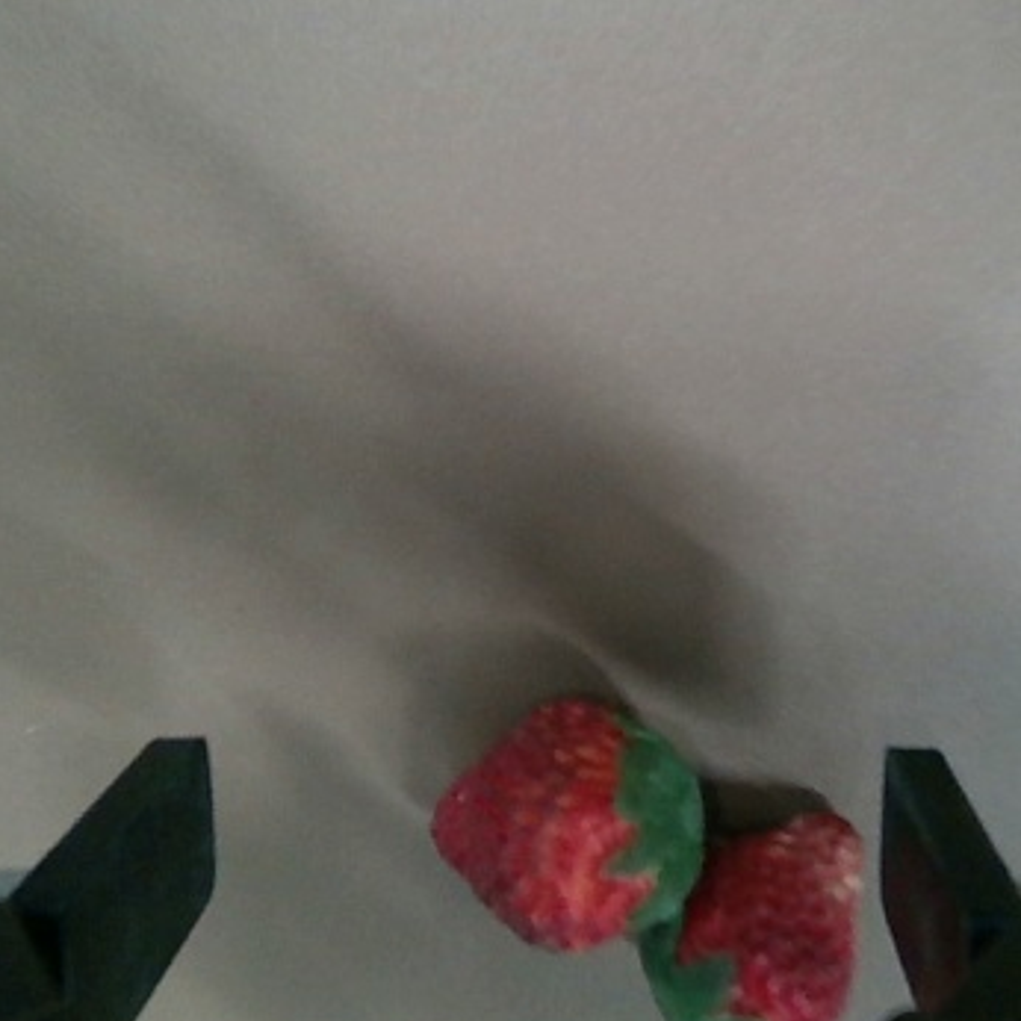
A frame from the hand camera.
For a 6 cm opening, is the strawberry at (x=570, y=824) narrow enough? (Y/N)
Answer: Y
